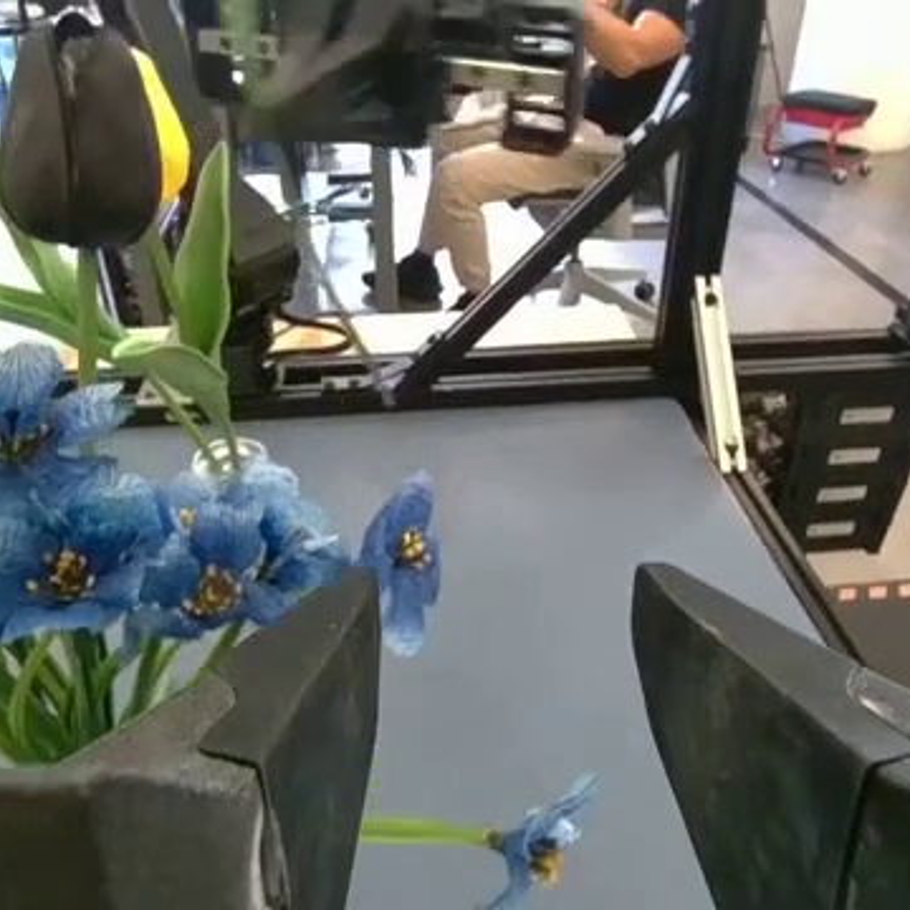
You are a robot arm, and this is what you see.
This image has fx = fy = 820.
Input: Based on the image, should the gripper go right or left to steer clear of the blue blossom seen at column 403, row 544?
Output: right
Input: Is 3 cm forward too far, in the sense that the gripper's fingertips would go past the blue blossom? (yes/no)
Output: no
